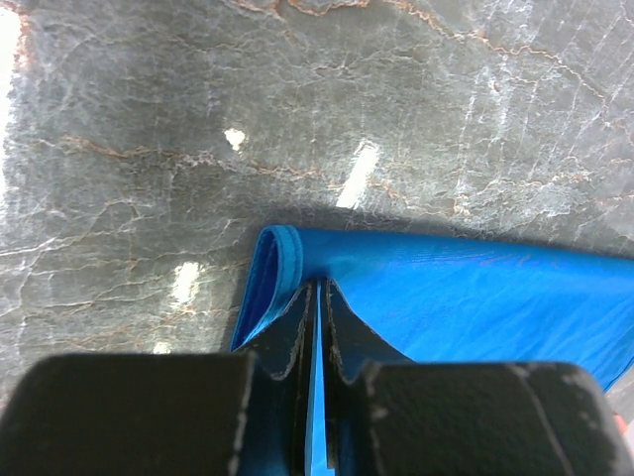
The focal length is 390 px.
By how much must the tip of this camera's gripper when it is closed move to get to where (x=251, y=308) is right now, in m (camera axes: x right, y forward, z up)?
(-0.026, 0.000, -0.008)

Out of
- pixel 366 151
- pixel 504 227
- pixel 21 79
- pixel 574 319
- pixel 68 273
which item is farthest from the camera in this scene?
pixel 574 319

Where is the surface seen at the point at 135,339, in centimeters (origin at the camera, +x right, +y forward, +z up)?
(-6.9, 14.2, -3.7)

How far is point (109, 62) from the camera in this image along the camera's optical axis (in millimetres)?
98

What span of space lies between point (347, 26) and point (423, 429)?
0.395 ft

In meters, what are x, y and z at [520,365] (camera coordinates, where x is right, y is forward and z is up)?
(0.017, 0.034, -0.011)

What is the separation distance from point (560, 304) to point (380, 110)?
0.761ft

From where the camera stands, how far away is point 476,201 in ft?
0.612

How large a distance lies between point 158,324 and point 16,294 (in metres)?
0.044

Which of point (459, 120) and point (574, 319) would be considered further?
point (574, 319)

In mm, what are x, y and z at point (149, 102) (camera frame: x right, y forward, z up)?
(-48, 106, 38)

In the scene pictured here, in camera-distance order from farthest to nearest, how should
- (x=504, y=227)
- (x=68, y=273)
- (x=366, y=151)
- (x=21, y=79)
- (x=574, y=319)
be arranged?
(x=574, y=319)
(x=504, y=227)
(x=366, y=151)
(x=68, y=273)
(x=21, y=79)

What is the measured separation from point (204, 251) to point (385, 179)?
0.246ft

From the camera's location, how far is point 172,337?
14.9 centimetres

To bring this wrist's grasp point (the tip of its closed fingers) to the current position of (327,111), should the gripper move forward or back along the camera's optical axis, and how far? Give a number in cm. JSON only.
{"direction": "back", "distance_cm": 1.9}

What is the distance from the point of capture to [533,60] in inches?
6.23

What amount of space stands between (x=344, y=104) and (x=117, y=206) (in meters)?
0.080

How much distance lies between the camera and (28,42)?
9.0 centimetres

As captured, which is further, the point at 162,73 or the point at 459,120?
the point at 459,120

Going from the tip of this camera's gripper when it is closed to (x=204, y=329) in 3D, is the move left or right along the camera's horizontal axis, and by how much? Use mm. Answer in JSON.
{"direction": "left", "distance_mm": 45}

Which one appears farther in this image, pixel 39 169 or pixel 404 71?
pixel 404 71

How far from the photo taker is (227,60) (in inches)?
4.32

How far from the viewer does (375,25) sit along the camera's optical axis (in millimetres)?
123

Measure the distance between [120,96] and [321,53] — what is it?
60mm

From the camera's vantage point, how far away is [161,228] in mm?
126

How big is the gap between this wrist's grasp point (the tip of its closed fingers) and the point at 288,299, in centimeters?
1.3

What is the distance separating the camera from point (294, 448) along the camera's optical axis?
0.075 metres
